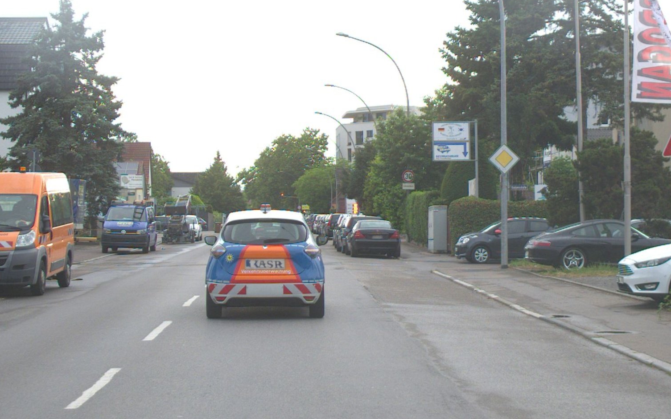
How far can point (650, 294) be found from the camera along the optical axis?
83.2ft

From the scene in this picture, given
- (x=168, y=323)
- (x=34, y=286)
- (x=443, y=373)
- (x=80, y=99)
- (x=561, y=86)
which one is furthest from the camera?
(x=80, y=99)

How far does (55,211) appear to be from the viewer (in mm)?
30073

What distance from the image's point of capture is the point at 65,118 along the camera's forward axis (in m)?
72.0

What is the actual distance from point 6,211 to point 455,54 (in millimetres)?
32111

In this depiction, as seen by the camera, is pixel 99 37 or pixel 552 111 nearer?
pixel 552 111

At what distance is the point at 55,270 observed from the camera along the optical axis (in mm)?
29695

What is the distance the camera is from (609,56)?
2050 inches

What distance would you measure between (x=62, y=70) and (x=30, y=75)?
159cm

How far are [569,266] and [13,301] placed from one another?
14582 millimetres

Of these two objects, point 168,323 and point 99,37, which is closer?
point 168,323

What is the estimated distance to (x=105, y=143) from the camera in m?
72.6

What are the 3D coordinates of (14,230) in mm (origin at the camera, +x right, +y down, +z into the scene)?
(-6208, 413, 29513)

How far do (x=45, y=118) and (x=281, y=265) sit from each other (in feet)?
173

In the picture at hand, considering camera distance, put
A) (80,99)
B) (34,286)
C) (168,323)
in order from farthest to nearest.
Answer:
(80,99) → (34,286) → (168,323)

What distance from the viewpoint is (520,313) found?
23.2 m

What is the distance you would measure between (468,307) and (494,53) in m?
37.2

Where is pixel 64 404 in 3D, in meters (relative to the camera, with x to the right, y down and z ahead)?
(-2.18, 1.56, 12.24)

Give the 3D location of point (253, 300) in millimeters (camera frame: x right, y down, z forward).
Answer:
(-1128, 1240, 20889)

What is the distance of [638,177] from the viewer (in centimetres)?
4039

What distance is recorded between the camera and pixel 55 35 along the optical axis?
74.4 meters

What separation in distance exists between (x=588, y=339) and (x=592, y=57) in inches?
1402

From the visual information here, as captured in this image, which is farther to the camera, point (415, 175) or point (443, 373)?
point (415, 175)
